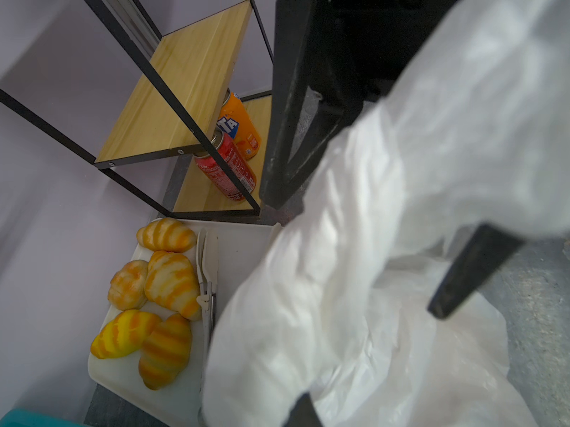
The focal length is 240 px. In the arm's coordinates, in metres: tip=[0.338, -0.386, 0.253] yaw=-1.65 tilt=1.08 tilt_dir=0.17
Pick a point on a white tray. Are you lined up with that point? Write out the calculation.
White tray: at (170, 404)
Spot straight below the gripper: (266, 348)
Gap right in the picture ≈ -0.243 m
Gap up in the picture ≈ -0.041 m
Picture right, in the arm's axes = (cos(yaw), sin(yaw)) = (cos(-1.65), sin(-1.65)) = (-0.079, -0.997)
Picture up, in the arm's axes = (-sin(yaw), cos(yaw)) = (0.997, -0.079)
Move = gap right × picture right + gap up × picture up = -0.243 × (-0.079, -0.997) + (-0.041) × (0.997, -0.079) = (-0.022, 0.246) m
New position = tip + move = (0.338, -0.386) + (-0.022, 0.246) = (0.316, -0.140) m
Length of the move = √((-0.022)² + 0.246²) = 0.247 m
Lined up (within 0.02 m)? 0.247 ≥ 0.02, so no
